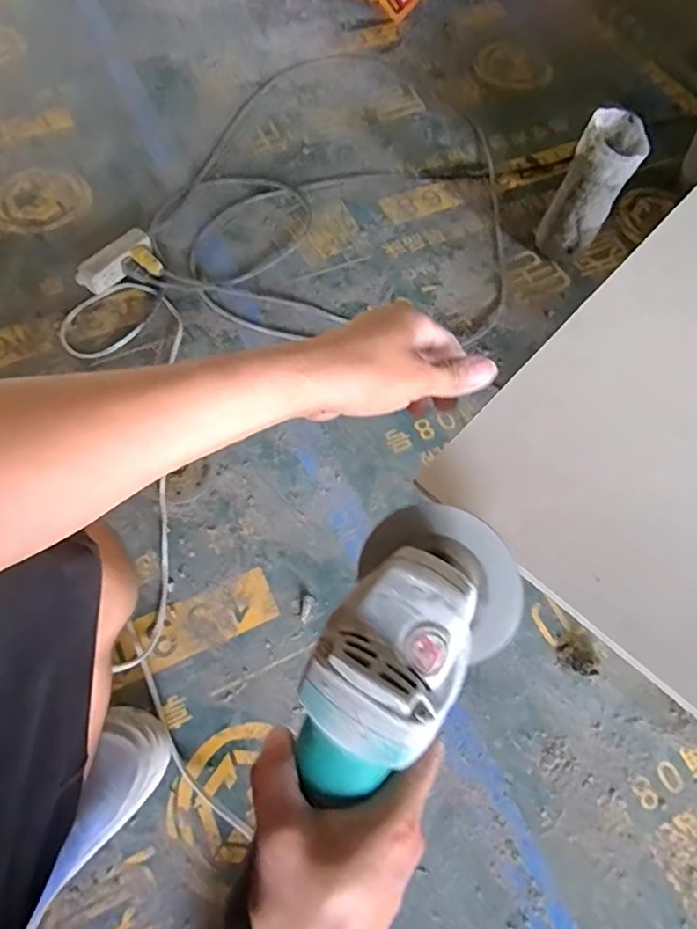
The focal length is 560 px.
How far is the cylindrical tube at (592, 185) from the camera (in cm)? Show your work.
Opposite edges: (631, 112), (556, 261)
Actual span ≈ 25.7 cm
Span in pixels = √((631 - 556)² + (261 - 112)²) = 167 px
Distance from the camera = focal length × actual span / span in pixels = 560 × 25.7 / 167 = 86.2 cm
